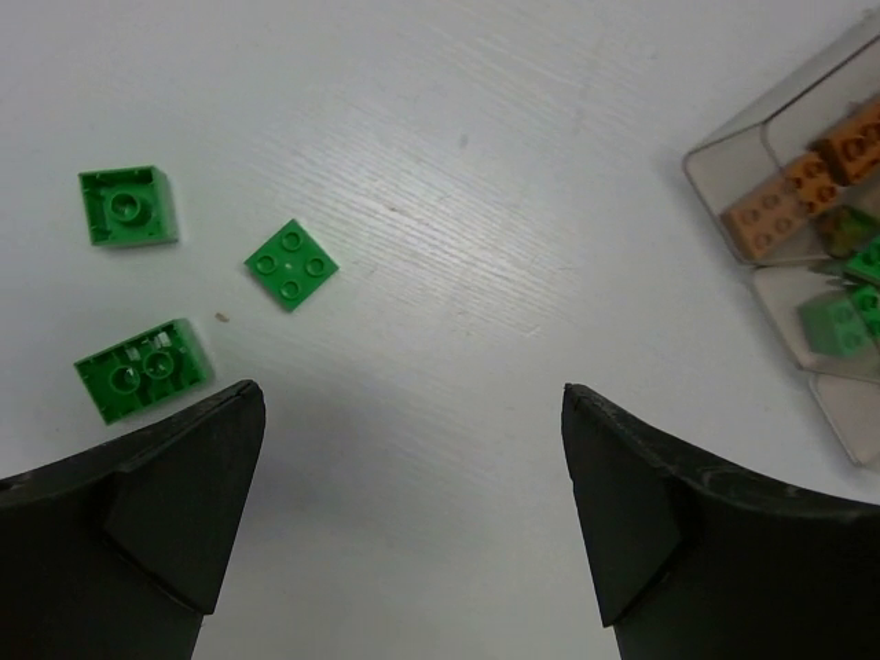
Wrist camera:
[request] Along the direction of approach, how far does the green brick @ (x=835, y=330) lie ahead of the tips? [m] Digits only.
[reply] 0.099
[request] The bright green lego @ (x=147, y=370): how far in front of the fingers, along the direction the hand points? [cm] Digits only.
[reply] 5.8
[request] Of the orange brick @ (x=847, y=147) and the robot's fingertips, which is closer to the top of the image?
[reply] the orange brick @ (x=847, y=147)
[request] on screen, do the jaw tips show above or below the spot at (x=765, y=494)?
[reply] above
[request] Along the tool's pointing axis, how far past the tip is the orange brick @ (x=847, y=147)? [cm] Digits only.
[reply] 19.9
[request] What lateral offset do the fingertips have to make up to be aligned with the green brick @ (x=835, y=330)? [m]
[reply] 0.217 right
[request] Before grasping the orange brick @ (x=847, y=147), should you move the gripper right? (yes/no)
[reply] yes
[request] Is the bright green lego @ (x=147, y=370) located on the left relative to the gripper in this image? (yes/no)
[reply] yes
